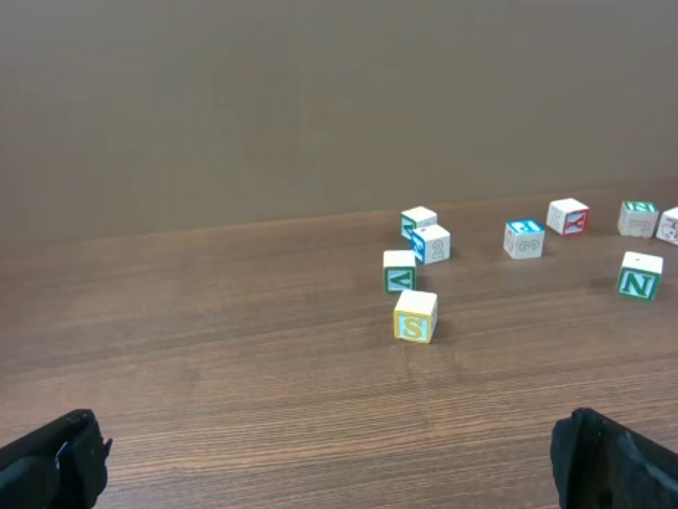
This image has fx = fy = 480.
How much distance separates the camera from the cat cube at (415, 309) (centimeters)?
38.0 cm.

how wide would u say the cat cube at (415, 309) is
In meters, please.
0.034 m.

